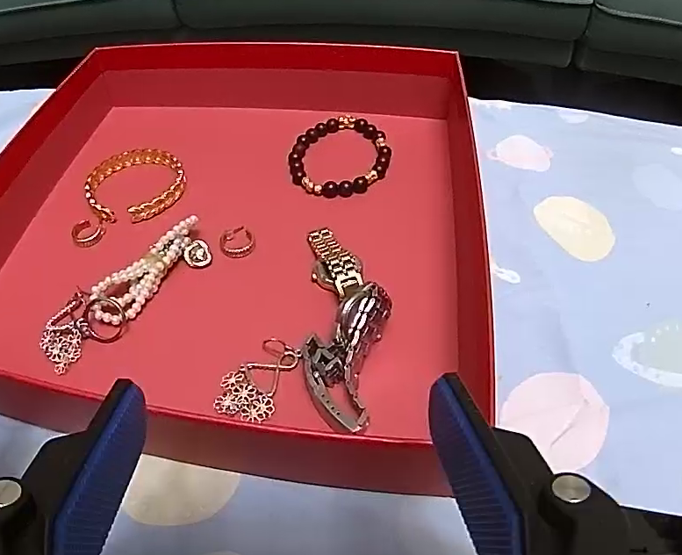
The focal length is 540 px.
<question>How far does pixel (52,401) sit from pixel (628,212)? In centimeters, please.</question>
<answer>30.1 cm</answer>
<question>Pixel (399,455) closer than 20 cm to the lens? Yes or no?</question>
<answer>yes</answer>
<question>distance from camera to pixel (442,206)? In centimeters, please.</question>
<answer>28.3 cm</answer>
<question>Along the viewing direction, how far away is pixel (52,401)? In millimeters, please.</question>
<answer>168 mm</answer>
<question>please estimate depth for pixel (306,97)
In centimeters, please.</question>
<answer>33.3 cm</answer>
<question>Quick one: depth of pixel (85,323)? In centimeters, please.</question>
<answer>22.6 cm</answer>
